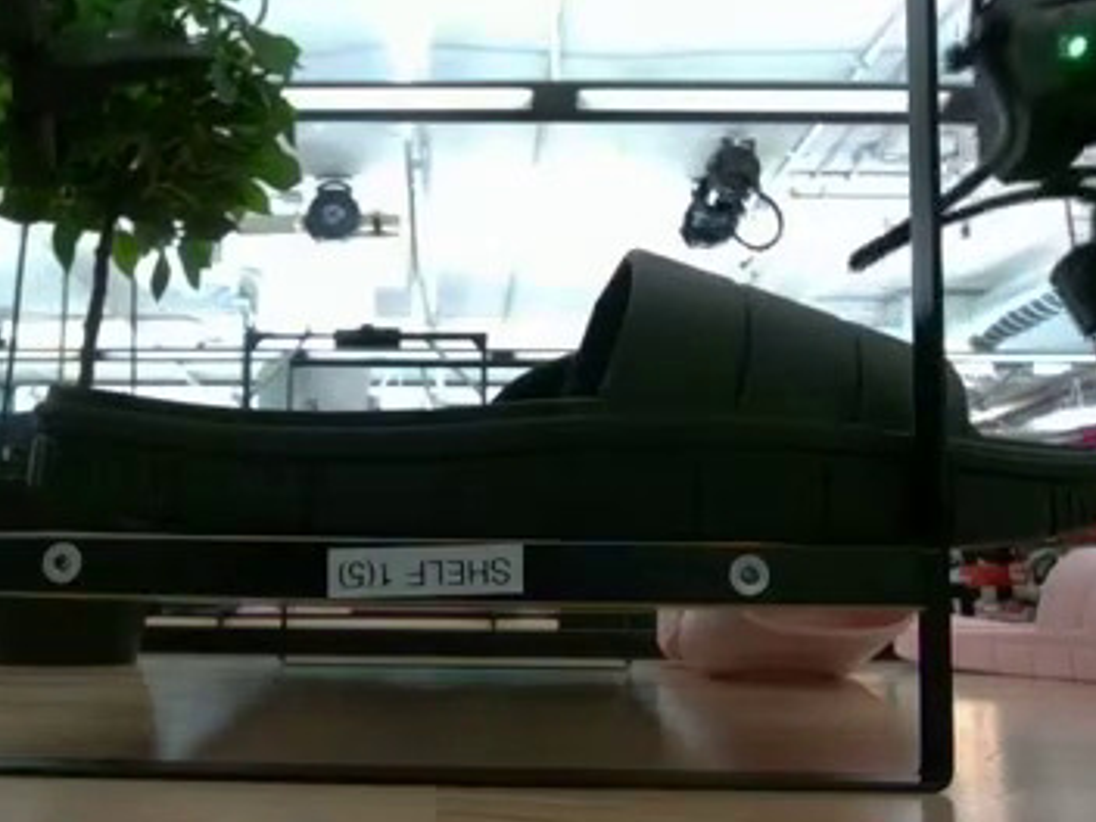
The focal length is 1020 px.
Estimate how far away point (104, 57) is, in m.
0.48
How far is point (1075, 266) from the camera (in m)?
0.41
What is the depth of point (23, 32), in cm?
46.4
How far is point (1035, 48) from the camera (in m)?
0.39
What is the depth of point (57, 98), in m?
0.47
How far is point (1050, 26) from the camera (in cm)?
39.4
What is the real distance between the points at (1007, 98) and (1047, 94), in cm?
1.8
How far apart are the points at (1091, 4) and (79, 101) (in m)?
0.43
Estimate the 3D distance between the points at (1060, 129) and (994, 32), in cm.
5.1
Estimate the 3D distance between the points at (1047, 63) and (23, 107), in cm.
43.9
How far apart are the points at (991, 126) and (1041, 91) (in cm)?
3.4
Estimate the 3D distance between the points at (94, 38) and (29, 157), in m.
0.07
